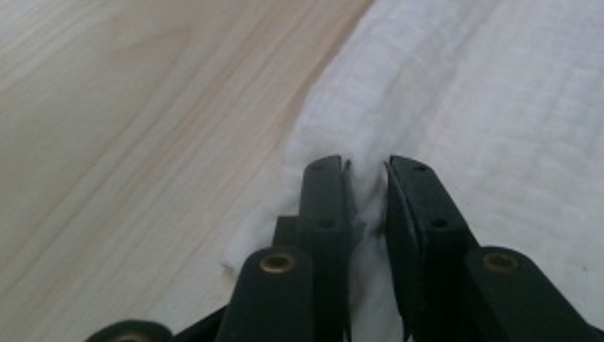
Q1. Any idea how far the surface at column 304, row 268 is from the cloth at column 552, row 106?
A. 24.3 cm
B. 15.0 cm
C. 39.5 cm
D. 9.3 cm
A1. D

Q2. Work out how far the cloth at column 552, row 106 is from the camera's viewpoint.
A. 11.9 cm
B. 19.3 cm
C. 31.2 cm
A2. A

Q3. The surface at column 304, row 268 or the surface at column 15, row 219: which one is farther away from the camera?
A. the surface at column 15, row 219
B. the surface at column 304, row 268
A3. A

